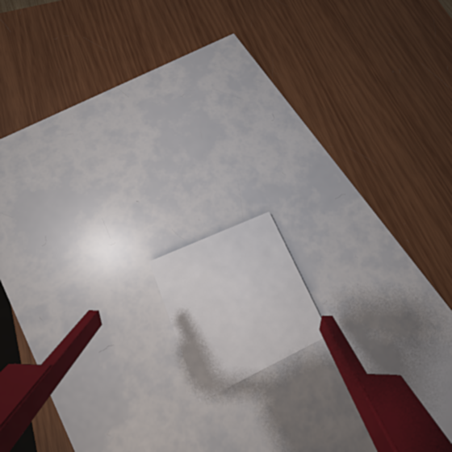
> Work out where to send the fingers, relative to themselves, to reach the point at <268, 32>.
51 mm to the right, 203 mm up, 221 mm forward.
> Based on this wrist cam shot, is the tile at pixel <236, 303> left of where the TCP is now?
No.
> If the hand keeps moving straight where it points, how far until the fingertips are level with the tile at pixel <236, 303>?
Roughly 57 mm.
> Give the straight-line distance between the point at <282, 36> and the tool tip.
Roughly 303 mm.
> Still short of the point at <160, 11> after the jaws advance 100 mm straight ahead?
Yes.
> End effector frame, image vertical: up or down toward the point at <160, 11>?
Up.
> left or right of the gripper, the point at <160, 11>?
Left.
